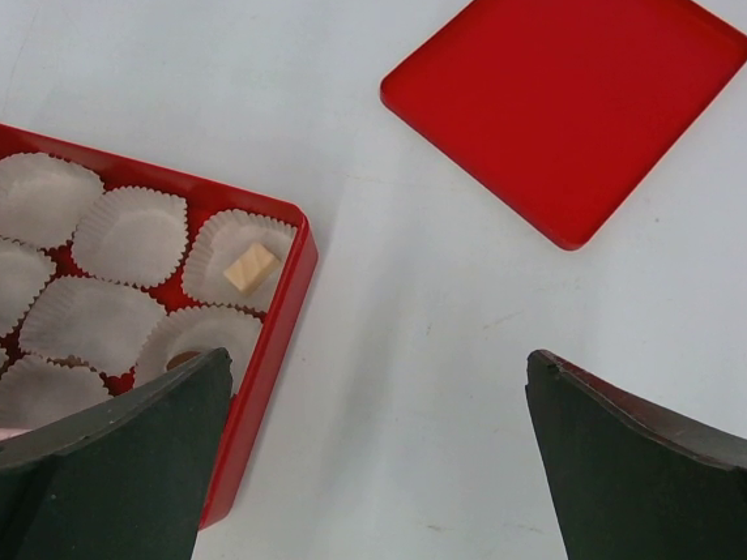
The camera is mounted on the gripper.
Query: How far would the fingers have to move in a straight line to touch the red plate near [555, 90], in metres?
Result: 0.343
